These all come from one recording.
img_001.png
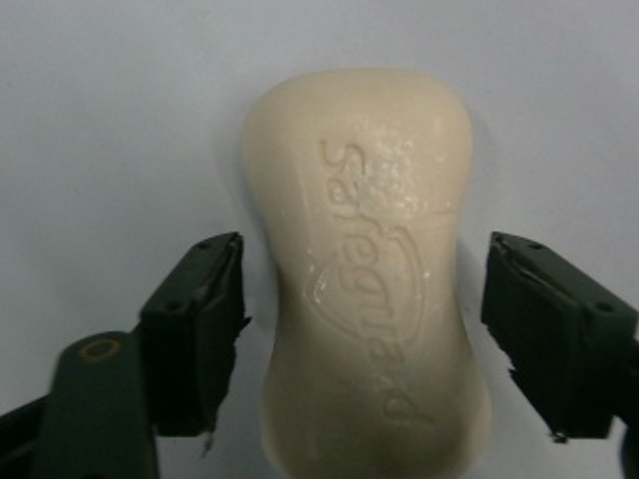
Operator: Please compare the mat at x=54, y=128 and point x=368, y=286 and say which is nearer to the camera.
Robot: Point x=368, y=286
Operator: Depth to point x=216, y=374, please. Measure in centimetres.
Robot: Approximately 7.5cm
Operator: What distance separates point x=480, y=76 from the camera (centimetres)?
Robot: Approximately 11.6cm
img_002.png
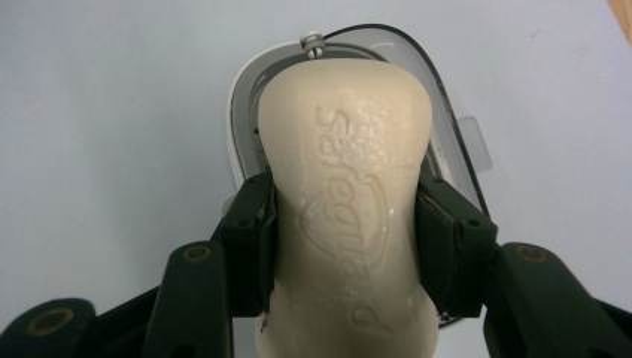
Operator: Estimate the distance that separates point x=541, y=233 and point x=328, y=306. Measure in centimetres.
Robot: Approximately 16.1cm
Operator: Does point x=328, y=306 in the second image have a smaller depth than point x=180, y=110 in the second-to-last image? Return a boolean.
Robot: True
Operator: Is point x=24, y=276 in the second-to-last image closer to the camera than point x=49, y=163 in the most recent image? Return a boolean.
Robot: True
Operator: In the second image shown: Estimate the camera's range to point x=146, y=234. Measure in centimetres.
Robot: Approximately 16.7cm
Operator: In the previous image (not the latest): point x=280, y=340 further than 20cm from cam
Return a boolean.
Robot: False
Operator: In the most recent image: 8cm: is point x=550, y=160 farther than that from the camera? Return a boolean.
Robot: True
